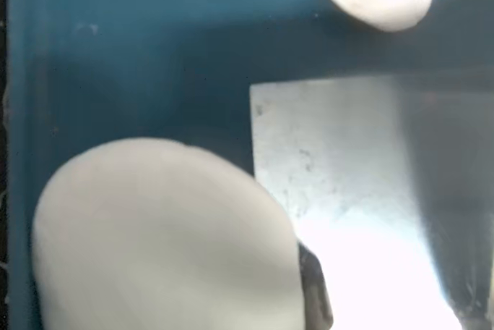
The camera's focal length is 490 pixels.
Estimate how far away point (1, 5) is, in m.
0.112
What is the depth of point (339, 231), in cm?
10.8
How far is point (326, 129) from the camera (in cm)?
11.1
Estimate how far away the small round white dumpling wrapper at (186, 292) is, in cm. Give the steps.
Actual size ≈ 5.2 cm
Opposite edges: (41, 308), (300, 280)
Apparent size = √((300 − 41)² + (308 − 280)²) = 261 px
Distance from the camera = focal length × actual size / apparent size = 490 × 5.2 / 261 = 9.8 cm
